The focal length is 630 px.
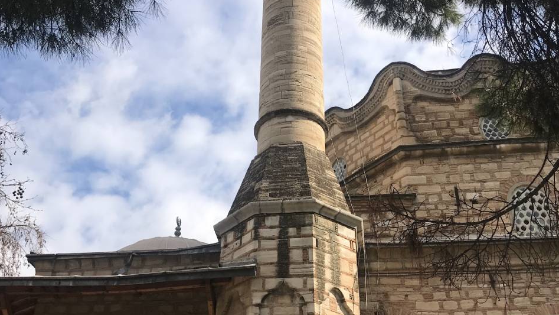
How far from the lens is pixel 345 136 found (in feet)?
41.0

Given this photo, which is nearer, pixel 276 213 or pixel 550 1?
pixel 550 1

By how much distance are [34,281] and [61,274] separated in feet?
9.69

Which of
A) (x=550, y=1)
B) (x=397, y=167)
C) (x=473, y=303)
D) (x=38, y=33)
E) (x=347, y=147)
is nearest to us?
(x=550, y=1)

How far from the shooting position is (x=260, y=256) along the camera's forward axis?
678cm

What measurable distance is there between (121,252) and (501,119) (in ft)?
19.7

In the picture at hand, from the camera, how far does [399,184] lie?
10215 mm

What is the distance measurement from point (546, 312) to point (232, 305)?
14.3 ft

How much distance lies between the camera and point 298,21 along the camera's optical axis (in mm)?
9253

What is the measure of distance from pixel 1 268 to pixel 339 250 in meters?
5.41

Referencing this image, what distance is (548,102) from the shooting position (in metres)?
5.43

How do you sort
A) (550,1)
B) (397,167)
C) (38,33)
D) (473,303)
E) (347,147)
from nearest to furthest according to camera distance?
(550,1) < (38,33) < (473,303) < (397,167) < (347,147)

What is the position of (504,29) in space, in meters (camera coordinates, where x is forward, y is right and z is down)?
(5.44, 1.94, -1.10)

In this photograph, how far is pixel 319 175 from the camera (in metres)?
7.71

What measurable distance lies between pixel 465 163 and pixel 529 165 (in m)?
0.96

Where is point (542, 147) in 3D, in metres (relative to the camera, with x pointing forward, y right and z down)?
(9.95, 4.13, -0.16)

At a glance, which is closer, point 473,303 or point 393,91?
point 473,303

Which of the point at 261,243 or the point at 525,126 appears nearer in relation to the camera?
the point at 525,126

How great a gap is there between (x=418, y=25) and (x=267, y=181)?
9.11 ft

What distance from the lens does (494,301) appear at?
849 cm

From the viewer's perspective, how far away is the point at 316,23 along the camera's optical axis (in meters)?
9.49

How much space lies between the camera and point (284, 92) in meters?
8.59

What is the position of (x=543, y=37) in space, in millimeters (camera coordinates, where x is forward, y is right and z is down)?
(5223, 2175, -988)
